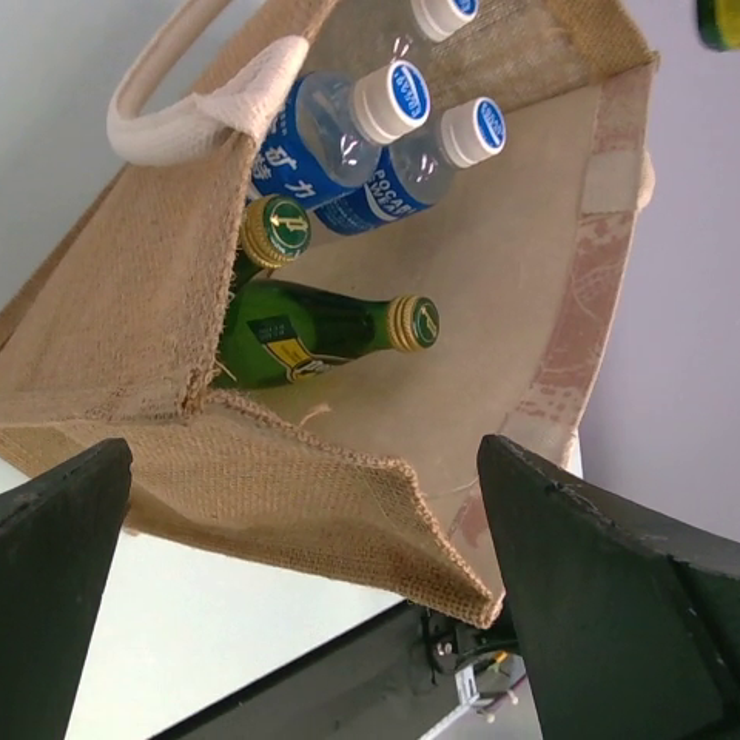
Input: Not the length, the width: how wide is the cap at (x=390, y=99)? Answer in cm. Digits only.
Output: 3.5
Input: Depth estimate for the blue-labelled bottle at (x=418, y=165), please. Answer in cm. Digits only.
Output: 32.6
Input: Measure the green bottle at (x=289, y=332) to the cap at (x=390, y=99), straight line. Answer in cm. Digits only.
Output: 12.6
